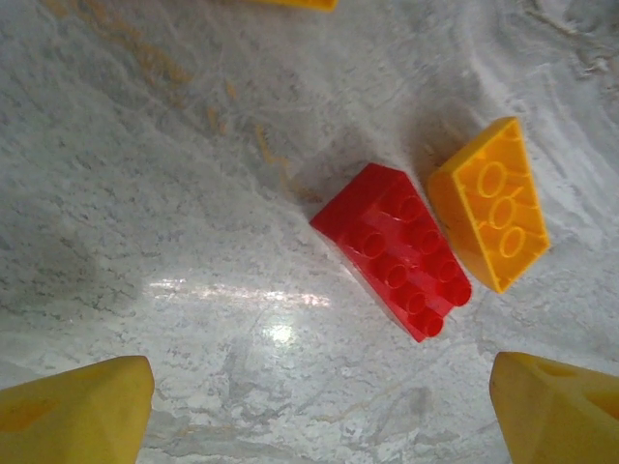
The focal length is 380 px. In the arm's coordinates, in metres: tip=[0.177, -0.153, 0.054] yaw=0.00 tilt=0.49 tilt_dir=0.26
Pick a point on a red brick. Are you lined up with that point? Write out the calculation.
Red brick: pixel (397, 252)
Spot straight below the gripper: (259, 296)
Error right in the picture ≈ 0.042 m
Error up in the picture ≈ 0.015 m
Picture right, in the arm's axes = (cos(yaw), sin(yaw)) = (cos(0.00), sin(0.00)) = (1.000, 0.000)
Picture up, in the arm's axes = (-sin(yaw), cos(yaw)) = (0.000, 1.000)
Move = error right × picture right + error up × picture up = 0.042 × (1.000, 0.000) + 0.015 × (0.000, 1.000) = (0.042, 0.015) m
Target = tip + move = (0.177, -0.153) + (0.042, 0.015) = (0.219, -0.138) m
Length of the move = √(0.042² + 0.015²) = 0.045 m
Lined up (within 0.02 m)? 0.045 ≥ 0.02, so no
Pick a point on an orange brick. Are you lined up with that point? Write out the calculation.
Orange brick: pixel (494, 208)
Spot straight below the gripper: (259, 296)
Error right in the picture ≈ 0.084 m
Error up in the picture ≈ 0.026 m
Picture right, in the arm's axes = (cos(yaw), sin(yaw)) = (cos(0.00), sin(0.00)) = (1.000, 0.000)
Picture up, in the arm's axes = (-sin(yaw), cos(yaw)) = (0.000, 1.000)
Move = error right × picture right + error up × picture up = 0.084 × (1.000, 0.000) + 0.026 × (0.000, 1.000) = (0.084, 0.026) m
Target = tip + move = (0.177, -0.153) + (0.084, 0.026) = (0.261, -0.127) m
Length of the move = √(0.084² + 0.026²) = 0.088 m
Lined up (within 0.02 m)? 0.088 ≥ 0.02, so no
